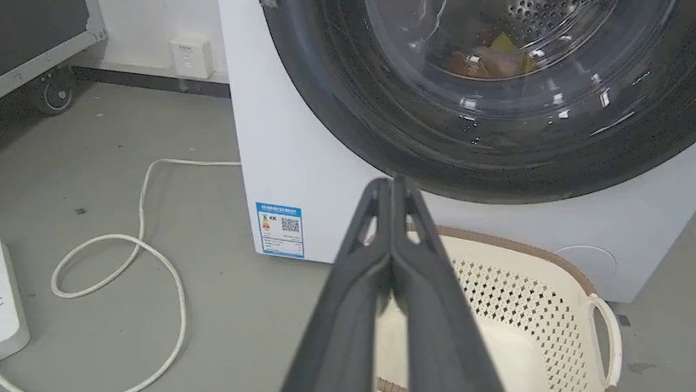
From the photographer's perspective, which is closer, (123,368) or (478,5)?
(478,5)

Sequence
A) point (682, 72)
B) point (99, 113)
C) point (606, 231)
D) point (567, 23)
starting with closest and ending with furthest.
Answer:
point (682, 72), point (567, 23), point (606, 231), point (99, 113)

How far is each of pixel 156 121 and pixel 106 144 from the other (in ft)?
0.424

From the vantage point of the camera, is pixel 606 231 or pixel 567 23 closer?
pixel 567 23

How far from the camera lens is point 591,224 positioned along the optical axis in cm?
53.8

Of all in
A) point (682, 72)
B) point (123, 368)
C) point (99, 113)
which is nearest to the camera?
point (682, 72)

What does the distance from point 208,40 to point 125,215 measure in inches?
20.41

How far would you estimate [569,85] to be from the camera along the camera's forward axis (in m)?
0.442

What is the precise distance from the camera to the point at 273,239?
68.0cm

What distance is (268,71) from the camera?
1.612 ft

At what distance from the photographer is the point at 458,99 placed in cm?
48.6

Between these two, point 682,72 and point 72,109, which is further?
point 72,109

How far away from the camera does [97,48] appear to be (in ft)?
3.897

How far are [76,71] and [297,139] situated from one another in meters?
1.034

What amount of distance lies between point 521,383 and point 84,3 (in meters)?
1.258

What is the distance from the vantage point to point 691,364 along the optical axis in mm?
576

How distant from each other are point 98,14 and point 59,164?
1.400 feet

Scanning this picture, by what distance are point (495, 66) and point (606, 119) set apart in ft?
0.442

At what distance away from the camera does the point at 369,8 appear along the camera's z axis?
16.98 inches

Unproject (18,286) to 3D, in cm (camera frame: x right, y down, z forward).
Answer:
(-51.7, 14.1, 71.0)

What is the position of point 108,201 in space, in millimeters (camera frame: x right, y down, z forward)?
(-462, 10, 861)

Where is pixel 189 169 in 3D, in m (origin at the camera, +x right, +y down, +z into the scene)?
(-0.338, -0.058, 0.940)

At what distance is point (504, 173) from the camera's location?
0.467 meters
